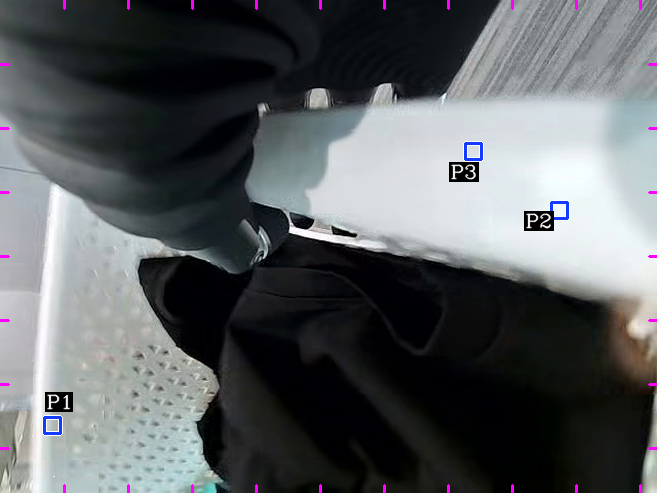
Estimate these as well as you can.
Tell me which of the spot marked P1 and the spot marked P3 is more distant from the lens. The spot marked P1 is the farther one.
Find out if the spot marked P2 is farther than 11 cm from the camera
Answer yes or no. no
